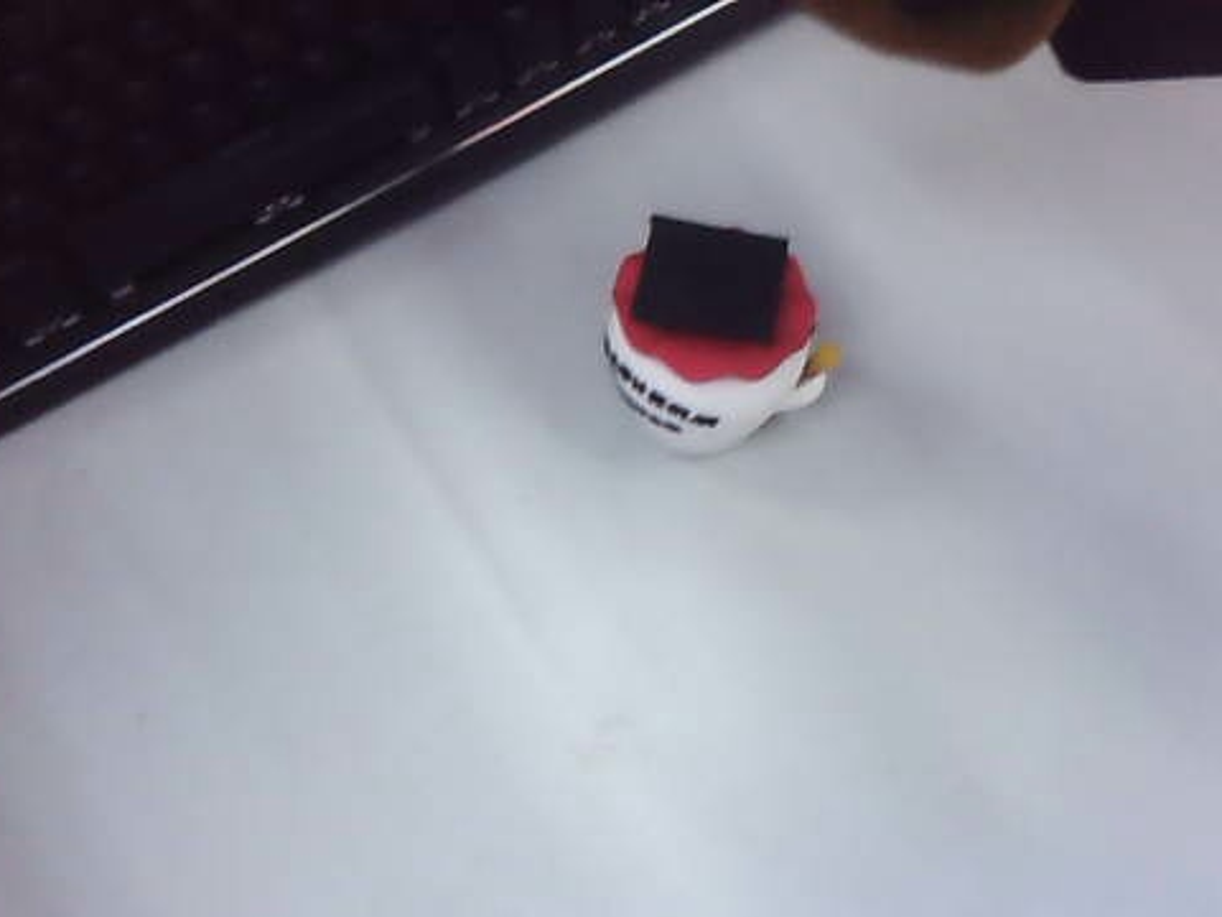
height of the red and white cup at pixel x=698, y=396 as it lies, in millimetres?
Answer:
~46 mm
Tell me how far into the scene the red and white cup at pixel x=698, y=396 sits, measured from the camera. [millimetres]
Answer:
~288 mm
